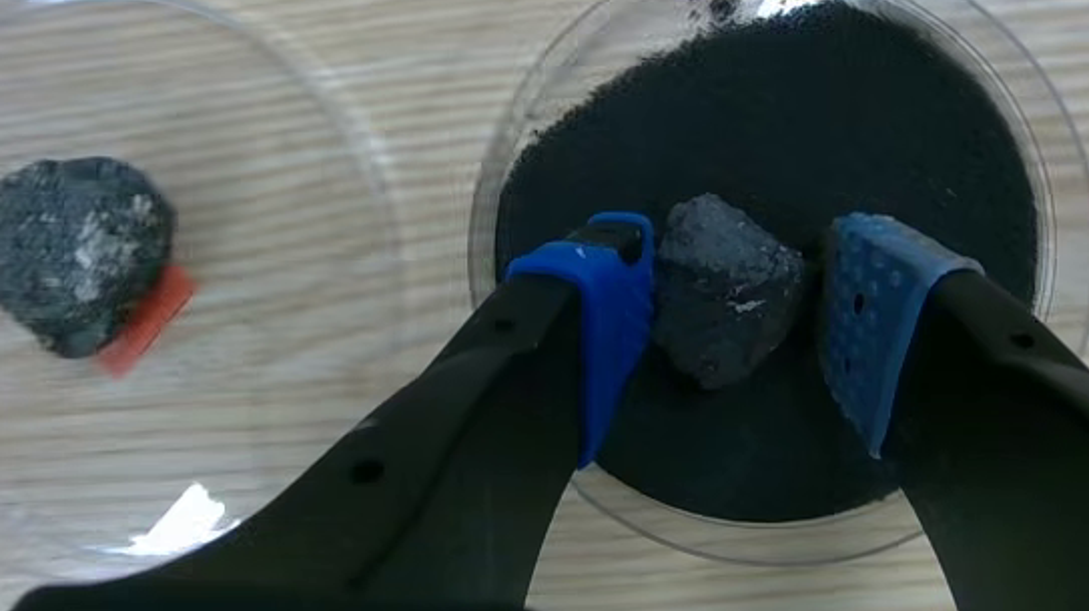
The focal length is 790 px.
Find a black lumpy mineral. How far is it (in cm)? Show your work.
Location: (87, 225)
Endpoints: (87, 159), (87, 355)
Size in the image = 355 - 159 = 196 px
Actual size ≈ 3.0 cm
Distance = focal length × actual size / size in the image = 790 × 3.0 / 196 = 12.1 cm
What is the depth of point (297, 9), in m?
0.131
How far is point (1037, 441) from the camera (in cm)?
8.8
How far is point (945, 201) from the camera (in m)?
0.129
